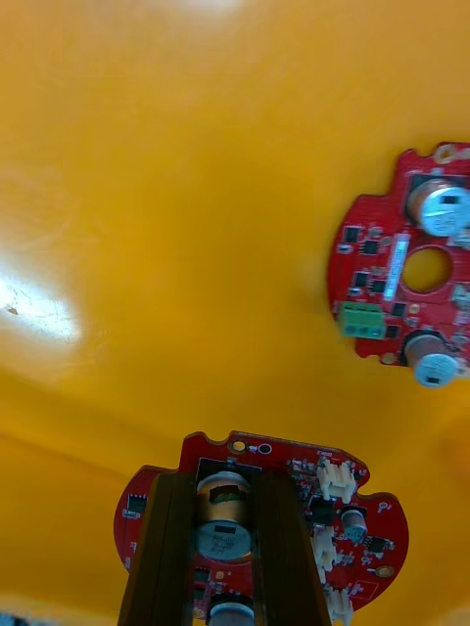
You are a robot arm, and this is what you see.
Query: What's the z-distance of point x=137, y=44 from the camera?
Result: Somewhere near 0.12 m.
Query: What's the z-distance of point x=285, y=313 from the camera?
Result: Somewhere near 0.16 m.
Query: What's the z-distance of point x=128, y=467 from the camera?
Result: Somewhere near 0.21 m.
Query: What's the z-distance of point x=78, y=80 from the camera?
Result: Somewhere near 0.12 m.
